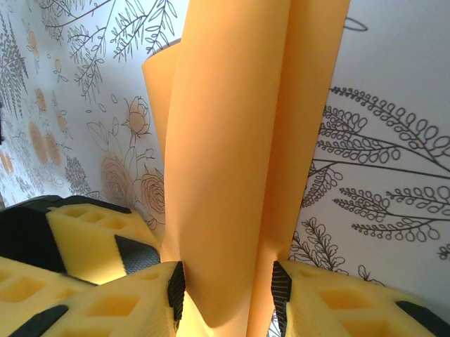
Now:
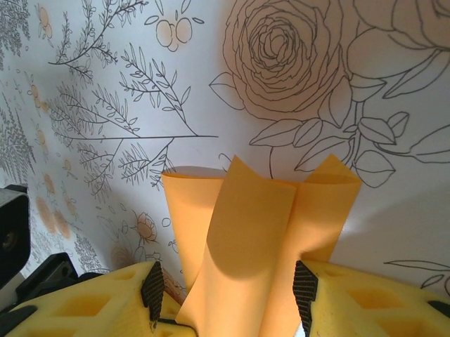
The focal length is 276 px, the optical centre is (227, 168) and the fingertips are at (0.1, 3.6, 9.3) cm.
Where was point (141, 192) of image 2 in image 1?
[135, 67]
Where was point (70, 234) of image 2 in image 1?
[61, 159]
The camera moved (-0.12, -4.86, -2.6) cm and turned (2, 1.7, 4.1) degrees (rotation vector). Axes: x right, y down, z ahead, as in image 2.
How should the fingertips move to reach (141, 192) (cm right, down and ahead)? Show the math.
Match in image 1: (135, 67)
Lens distortion: small
With the camera's turn undone = (135, 67) rotated by (-2, -1.7, -4.1) degrees = (120, 84)
Disparity in y = 84 - 192 = -108 px
Pixels from centre = 84 - 168 = -84 px
Depth = (focal length · move down - pixels from centre · move ahead) / disparity = (276 · (-4.86) - (-84) · (-2.6)) / (-108) = (-1341.36 - 218.4) / (-108) = -1559.76 / (-108) = 14.4 cm
Right of the camera = (x - centre x) · depth / focal length = (141 - 227) · 14.4 / 276 = -4.5 cm
Down from the camera = (y - centre y) · depth / focal length = (192 - 168) · 14.4 / 276 = 1.3 cm
Offset = (right, down, depth) - fingertips = (-4.5, 1.3, 14.4) - (0.1, 3.6, 9.3) = (-4.6, -2.3, 5.1) cm
Between the fingers? no
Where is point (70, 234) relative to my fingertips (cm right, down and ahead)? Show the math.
Match in image 1: (61, 159)
Lens distortion: small
With the camera's turn undone = (61, 159) rotated by (-2, -1.7, -4.1) degrees = (50, 181)
Disparity in y = 181 - 234 = -53 px
Pixels from centre = 181 - 168 = 13 px
Depth = (focal length · move down - pixels from centre · move ahead) / disparity = (276 · (-4.86) - 13 · (-2.6)) / (-53) = (-1341.36 - (-33.8)) / (-53) = -1307.56 / (-53) = 24.7 cm
Right of the camera ≈ -14.2 cm
Down from the camera ≈ 6.0 cm
Offset = (right, down, depth) - fingertips = (-14.2, 6.0, 24.7) - (0.1, 3.6, 9.3) = (-14.3, 2.4, 15.4) cm
Between the fingers? no
